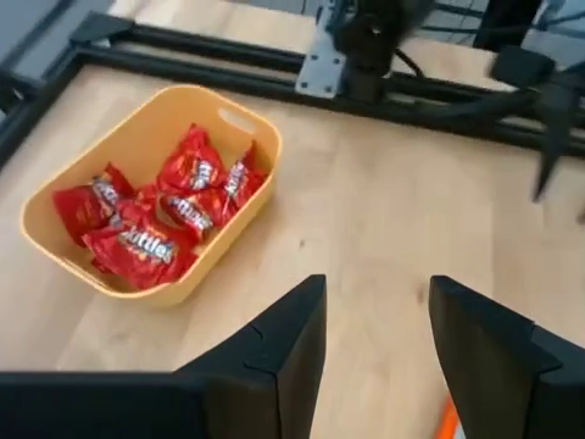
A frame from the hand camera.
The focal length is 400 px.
### Project the fingertip-to-red candy at 193,168 vector onto the approach axis: how long is it? Tell me briefly.
28.9 cm or so.

### Is the gripper going to be short of the red pack at 84,203 even after moving 16 cm in the direction it points? Answer yes or no.
Yes

### Left or right of the gripper: the red candy at 193,168? Tell me briefly.
Left, judging by the image.

### The red pack at 84,203, left or right of the fingertips, and how much? Tell me briefly.
For the red pack at 84,203: 24.0 cm left.

